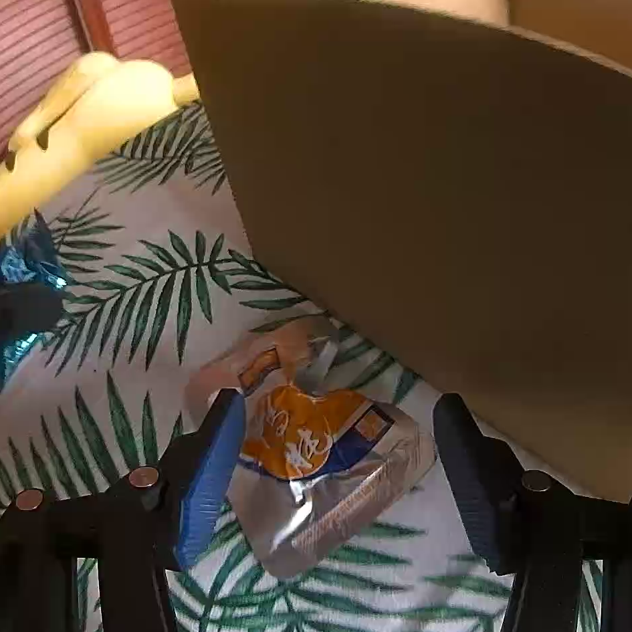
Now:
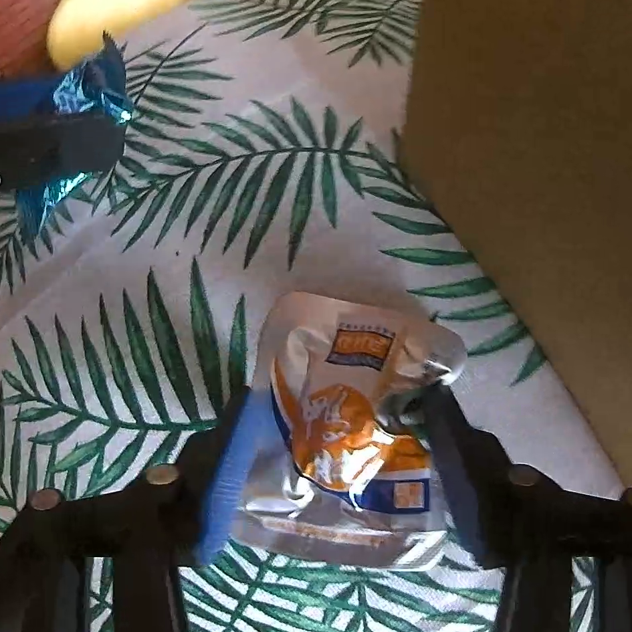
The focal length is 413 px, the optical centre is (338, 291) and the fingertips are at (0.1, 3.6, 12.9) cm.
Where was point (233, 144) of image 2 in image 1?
[128, 278]
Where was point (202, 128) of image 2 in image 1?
[104, 270]
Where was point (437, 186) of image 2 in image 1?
[284, 260]
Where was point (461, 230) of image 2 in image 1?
[314, 293]
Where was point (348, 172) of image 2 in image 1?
[216, 277]
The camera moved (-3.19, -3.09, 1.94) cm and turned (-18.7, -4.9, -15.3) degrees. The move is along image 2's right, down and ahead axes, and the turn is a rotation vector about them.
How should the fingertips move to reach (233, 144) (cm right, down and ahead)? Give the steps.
Match in image 1: (128, 278)
Lens distortion: large, but it mostly cancels out here
Without the rotation = (128, 278) rotated by (18.7, 4.9, 15.3) degrees = (184, 86)
Parallax in y = 86 − 144 = -58 px
Pixels from centre = 86 − 291 = -205 px
Depth = (focal length × move down − pixels from centre × move ahead) / parallax = (413 × (-3.09) − (-205) × 1.94) / (-58) = (-1276.17 − (-397.7)) / (-58) = -878.47 / (-58) = 15.1 cm
Right of the camera ≈ -4.2 cm
Down from the camera ≈ -5.8 cm
From the fingertips = (right, down, depth) − fingertips = (-4.2, -5.8, 15.1) − (0.1, 3.6, 12.9) = (-4.3, -9.4, 2.2) cm
Is that point where the fingertips would close? no
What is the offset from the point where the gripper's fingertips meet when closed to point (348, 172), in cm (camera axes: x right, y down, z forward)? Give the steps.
Match in image 1: (216, 277)
Lens distortion: small
Without the rotation = (216, 277) rotated by (18.7, 4.9, 15.3) degrees = (272, 109)
Parallax in x = 272 − 348 = -76 px
Pixels from centre = 272 − 338 = -66 px
Depth = (focal length × move right − pixels from centre × move ahead) / parallax = (413 × (-3.19) − (-66) × 1.94) / (-76) = (-1317.47 − (-128.04)) / (-76) = -1189.43 / (-76) = 15.7 cm
Right of the camera ≈ 0.4 cm
Down from the camera ≈ -4.7 cm
From the fingertips = (right, down, depth) − fingertips = (0.4, -4.7, 15.7) − (0.1, 3.6, 12.9) = (0.3, -8.3, 2.8) cm
Is that point where the fingertips would close? no
